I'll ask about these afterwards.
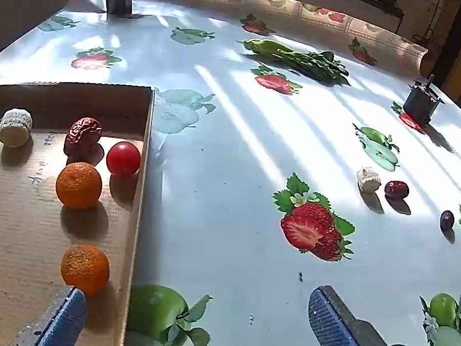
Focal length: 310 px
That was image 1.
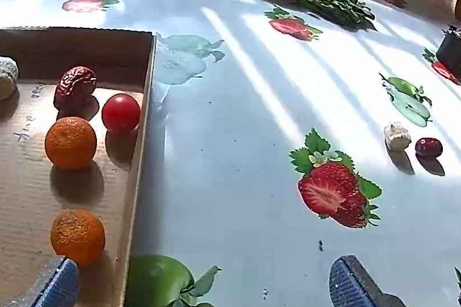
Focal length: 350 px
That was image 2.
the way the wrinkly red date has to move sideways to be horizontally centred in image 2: right.
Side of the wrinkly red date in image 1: left.
